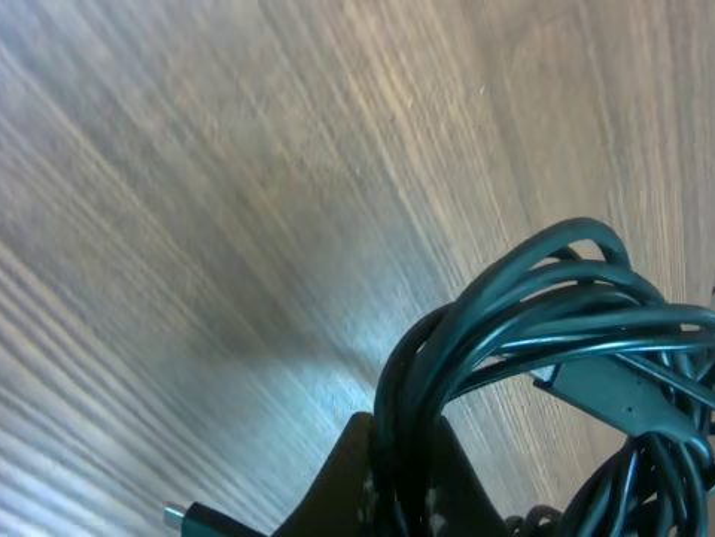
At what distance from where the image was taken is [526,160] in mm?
213

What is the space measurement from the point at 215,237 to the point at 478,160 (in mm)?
112

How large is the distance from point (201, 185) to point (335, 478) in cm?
12.6

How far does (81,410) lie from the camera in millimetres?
186

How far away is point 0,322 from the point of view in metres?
0.164

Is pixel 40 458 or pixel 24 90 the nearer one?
pixel 24 90

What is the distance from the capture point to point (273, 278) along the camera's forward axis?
19.2cm

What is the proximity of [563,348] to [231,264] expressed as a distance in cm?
12.9

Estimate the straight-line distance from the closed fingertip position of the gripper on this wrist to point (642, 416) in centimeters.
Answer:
5.5

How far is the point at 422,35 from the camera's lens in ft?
0.572

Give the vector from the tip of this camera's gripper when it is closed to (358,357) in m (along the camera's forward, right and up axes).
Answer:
(0.128, -0.007, -0.007)

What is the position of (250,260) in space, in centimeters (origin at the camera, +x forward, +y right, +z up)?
(18.6, -3.9, 0.3)

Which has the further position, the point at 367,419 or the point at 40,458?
the point at 40,458

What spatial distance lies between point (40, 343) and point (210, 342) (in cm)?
5.4

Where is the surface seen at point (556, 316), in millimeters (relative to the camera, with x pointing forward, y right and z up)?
(88, 38, -9)

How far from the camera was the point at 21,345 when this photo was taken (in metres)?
0.169

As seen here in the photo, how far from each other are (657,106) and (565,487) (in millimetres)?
269

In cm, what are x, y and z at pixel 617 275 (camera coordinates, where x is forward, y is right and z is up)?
(9.2, 5.2, -0.1)

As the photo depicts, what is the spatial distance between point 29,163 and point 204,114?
0.052m

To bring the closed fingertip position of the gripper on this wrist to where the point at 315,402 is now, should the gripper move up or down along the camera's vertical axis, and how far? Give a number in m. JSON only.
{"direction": "down", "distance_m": 0.027}

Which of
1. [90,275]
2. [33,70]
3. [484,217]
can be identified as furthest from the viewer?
[484,217]

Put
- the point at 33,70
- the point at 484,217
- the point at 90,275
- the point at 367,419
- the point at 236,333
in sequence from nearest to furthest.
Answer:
the point at 367,419 < the point at 33,70 < the point at 90,275 < the point at 236,333 < the point at 484,217

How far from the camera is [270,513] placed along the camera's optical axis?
24.2 cm

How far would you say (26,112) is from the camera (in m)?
0.144

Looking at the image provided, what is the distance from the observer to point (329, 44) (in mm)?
165

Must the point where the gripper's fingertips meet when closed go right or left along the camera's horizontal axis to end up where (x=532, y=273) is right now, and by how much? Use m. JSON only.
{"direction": "right", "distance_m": 0.024}

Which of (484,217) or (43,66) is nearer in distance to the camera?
(43,66)
